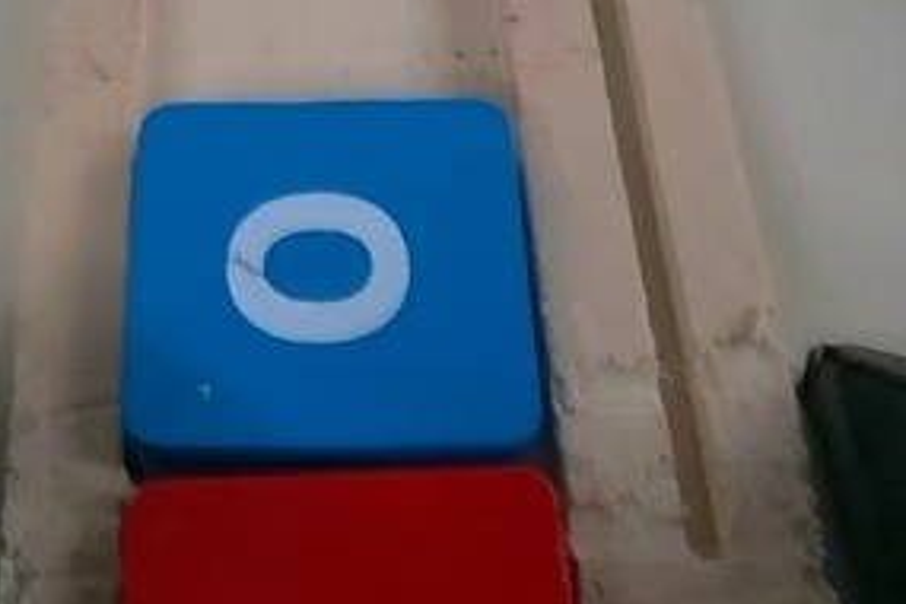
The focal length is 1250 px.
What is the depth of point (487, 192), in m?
0.099
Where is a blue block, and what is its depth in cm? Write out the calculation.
Location: (332, 271)
Edges: (129, 286), (530, 281)
Size in pixels = √((530 - 129)² + (286 - 281)²) = 401 px
Actual size ≈ 3.1 cm
Distance from the camera = focal length · actual size / size in pixels = 1250 · 3.1 / 401 = 9.7 cm
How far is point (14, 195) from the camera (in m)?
0.118
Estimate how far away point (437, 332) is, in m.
0.094
